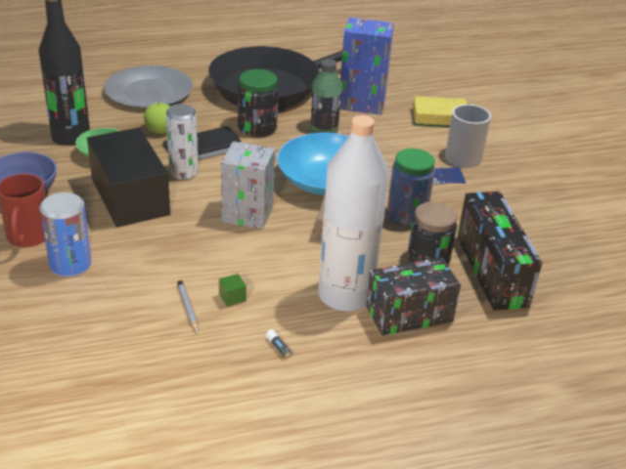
**How much more depth does the pan near 274,60 have than the pen near 187,304?**
~0.65m.

**Estimate the camera's range to the box near 247,185.**
~1.46m.

**Roughly how far is the pen near 187,304 from the box near 247,185 in the actual scene?**
~0.24m.

**Need the farther of the spot at pixel 237,36 and the spot at pixel 8,363 from the camera.**
The spot at pixel 237,36.

**which one closer to camera, the spot at pixel 361,82 or the cube near 232,289?**
The cube near 232,289.

**Who's farther from the camera here, the spot at pixel 81,188 or the spot at pixel 239,287?**
The spot at pixel 81,188.

**Find the depth of the spot at pixel 411,208.**
~1.50m.

**How far away from the viewer does the spot at pixel 515,222 sit?**
~1.40m.

